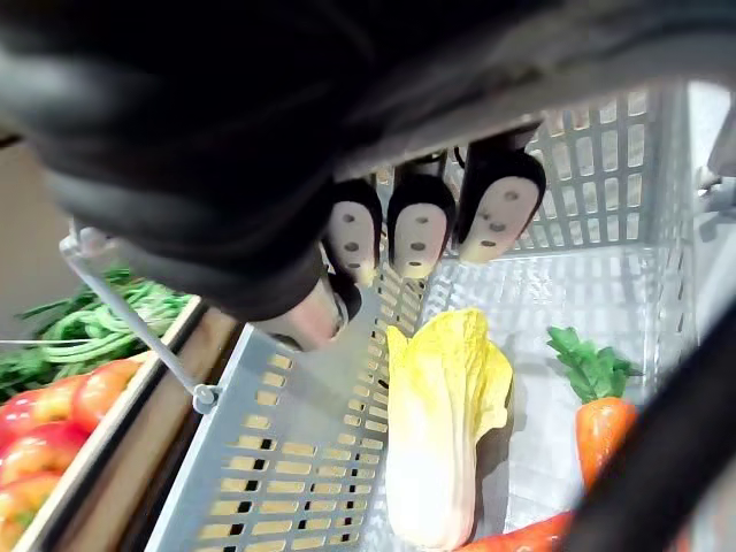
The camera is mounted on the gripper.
Q1. Find out if the point at (338, 401) is farther than 61 cm from the camera
A1. no

Q2. Hey, which is nearer the camera, the point at (553, 418) or the point at (309, 182)?
A2. the point at (309, 182)

Q3. Give me the direct distance from the point at (309, 182) to the point at (321, 271). (in centimetres)
A3. 2.7 cm

Q4. Is the point at (390, 217) further away from the camera than the point at (211, 260)?
A4. yes

Q5. Report the depth value at the point at (676, 528). (in centimetres)
A5. 7.2 cm

Q6. Range to the point at (321, 271), in centimetres?
A6. 8.5 cm

